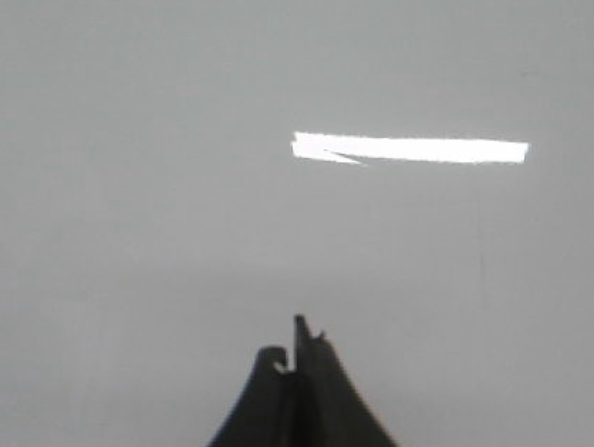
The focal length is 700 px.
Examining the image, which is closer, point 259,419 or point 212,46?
point 259,419

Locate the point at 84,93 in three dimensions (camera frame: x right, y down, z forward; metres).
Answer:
(-0.111, -0.068, 0.365)

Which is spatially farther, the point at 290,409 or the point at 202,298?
the point at 202,298

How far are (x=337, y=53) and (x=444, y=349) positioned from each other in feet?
0.52

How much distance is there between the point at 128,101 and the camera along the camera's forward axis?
36.3 centimetres

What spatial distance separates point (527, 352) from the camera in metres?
0.35

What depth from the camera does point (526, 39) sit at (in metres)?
0.35

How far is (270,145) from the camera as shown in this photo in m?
0.36

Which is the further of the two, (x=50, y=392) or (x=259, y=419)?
(x=50, y=392)

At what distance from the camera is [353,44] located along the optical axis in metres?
0.35

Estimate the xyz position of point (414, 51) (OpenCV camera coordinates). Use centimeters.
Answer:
(5.9, -8.6, 35.0)

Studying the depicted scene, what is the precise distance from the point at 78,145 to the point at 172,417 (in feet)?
0.49

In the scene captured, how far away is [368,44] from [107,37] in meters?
0.14

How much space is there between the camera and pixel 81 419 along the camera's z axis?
14.51 inches

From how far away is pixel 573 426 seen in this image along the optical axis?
34.8 centimetres

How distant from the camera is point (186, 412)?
36.3cm

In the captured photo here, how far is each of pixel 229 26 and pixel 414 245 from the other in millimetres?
146

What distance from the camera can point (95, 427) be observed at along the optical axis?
368 mm

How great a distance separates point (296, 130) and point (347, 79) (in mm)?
36

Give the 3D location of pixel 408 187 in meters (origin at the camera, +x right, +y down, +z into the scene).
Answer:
(0.056, -0.018, 0.351)

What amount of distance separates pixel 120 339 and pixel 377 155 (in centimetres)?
16.3
